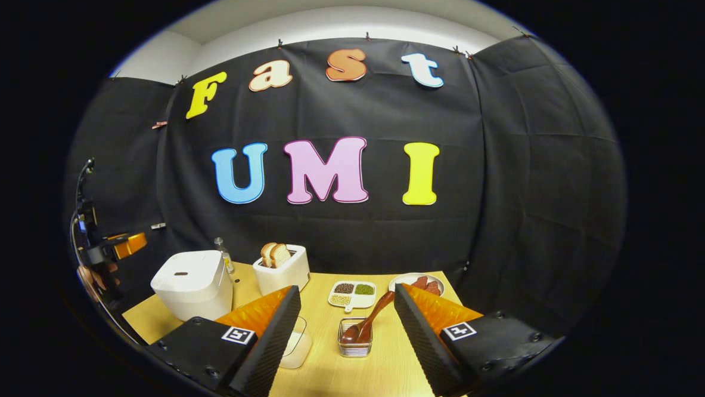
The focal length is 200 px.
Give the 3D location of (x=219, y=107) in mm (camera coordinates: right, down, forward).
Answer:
(-671, -538, 690)

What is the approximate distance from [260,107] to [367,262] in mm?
985

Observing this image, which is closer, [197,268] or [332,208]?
[197,268]

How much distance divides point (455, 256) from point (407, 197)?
42.0 centimetres

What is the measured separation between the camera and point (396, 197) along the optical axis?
79.0 cm

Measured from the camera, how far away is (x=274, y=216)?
0.826 metres

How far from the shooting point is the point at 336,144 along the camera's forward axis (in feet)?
2.542

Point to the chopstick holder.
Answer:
(355,351)

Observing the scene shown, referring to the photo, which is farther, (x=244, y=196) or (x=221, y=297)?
(x=244, y=196)

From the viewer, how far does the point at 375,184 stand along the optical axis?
2.589 feet

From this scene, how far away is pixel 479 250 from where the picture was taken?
74.3cm

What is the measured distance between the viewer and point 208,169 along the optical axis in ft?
2.418

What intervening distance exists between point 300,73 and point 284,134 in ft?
1.266

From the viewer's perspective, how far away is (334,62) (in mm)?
722

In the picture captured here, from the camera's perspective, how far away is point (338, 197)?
807 millimetres

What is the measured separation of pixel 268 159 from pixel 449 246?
0.959 metres

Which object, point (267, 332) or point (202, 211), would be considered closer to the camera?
point (267, 332)

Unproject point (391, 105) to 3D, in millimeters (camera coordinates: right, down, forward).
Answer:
(177, -463, 741)
